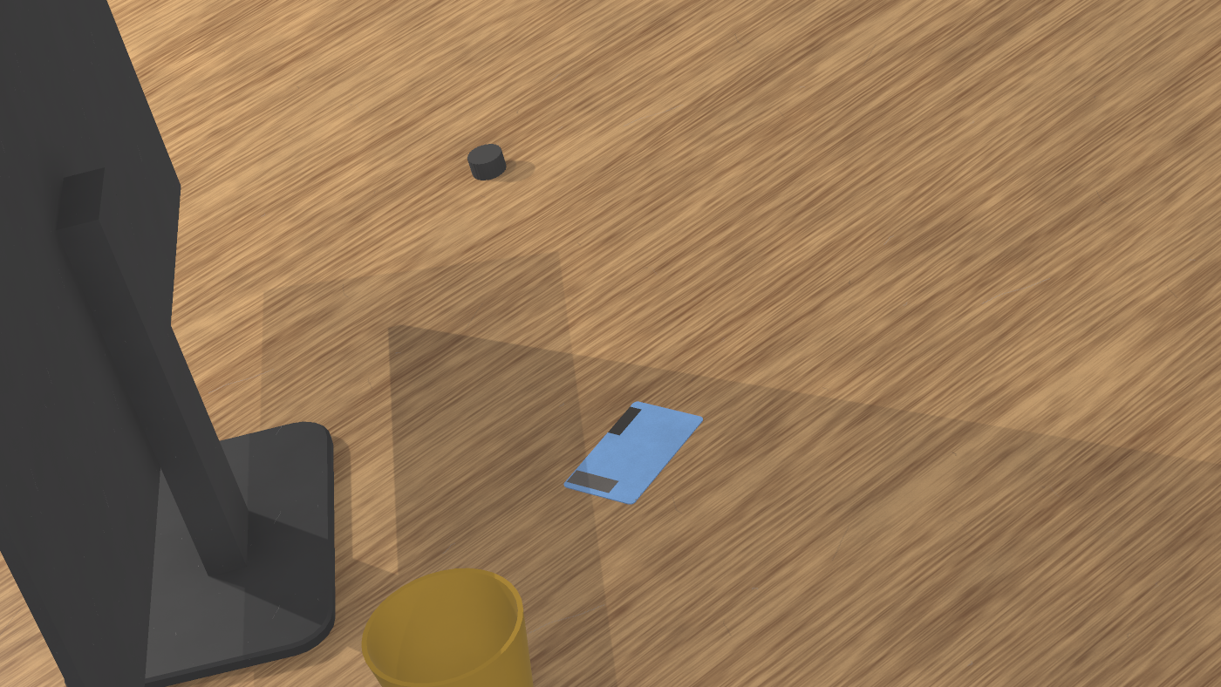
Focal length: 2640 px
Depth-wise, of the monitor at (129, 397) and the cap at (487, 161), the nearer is the monitor.
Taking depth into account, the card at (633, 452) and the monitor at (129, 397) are 32 centimetres apart.
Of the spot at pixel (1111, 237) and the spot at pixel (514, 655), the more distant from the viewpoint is the spot at pixel (1111, 237).
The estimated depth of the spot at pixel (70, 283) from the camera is 150 centimetres.
